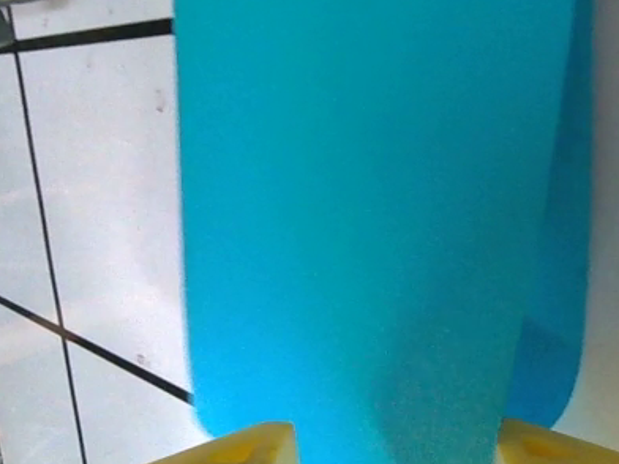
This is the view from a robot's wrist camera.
Please tell me whether the surface at x=553, y=111 or the surface at x=141, y=411 is farther from the camera. The surface at x=141, y=411, I'd say.
What's the distance from my viewpoint to the surface at x=567, y=253 in centimeters? That's 8.9 centimetres.
What distance is the surface at x=367, y=396 from the camera at in centimeters? It's 11.9 centimetres away.
Looking at this photo, is the surface at x=305, y=352 farther from the camera than the surface at x=52, y=455? Nope.
the depth at the surface at x=3, y=232 in centimeters? The depth is 25.6 centimetres.
what's the real distance the surface at x=3, y=232 to the surface at x=305, y=352
In centimeters, please. It comes to 17.4 centimetres.
